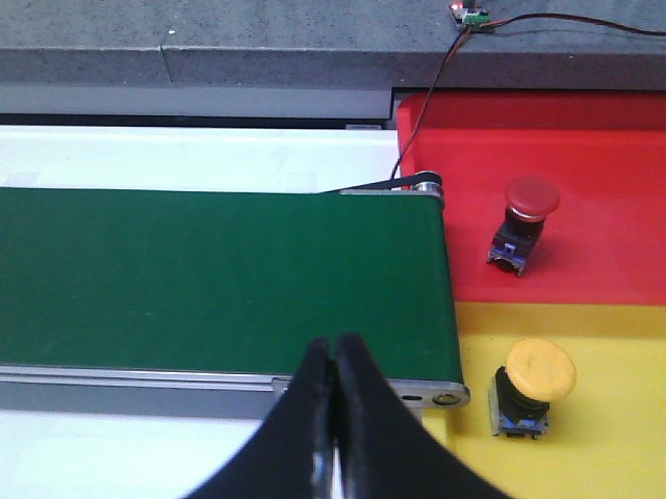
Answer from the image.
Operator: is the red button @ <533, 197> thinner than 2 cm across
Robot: nope
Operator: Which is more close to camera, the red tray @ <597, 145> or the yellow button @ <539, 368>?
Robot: The yellow button is nearer the lens.
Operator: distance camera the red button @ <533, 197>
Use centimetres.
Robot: Approximately 36.9 cm.
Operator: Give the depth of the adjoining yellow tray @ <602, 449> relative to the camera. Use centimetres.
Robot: Approximately 33.2 cm.
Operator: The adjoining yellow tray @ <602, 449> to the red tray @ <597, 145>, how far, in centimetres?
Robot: The distance is about 31.2 cm.
